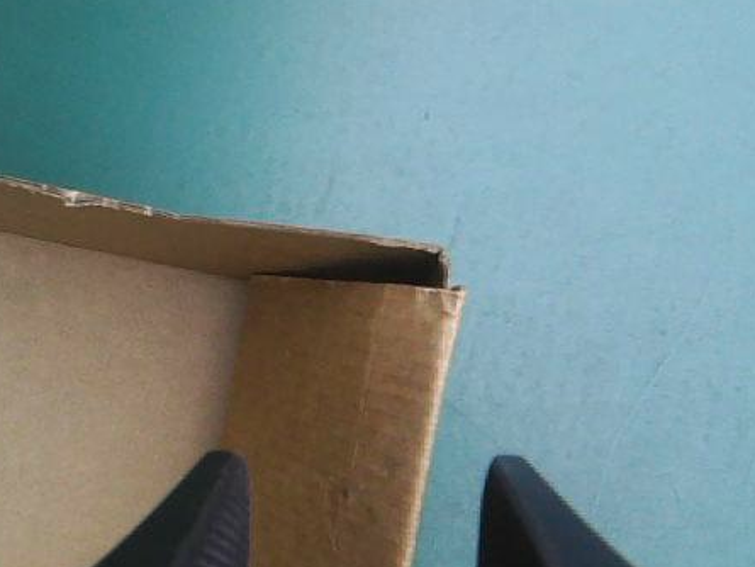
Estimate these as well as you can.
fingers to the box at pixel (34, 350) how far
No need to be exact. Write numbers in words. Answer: Eighteen centimetres
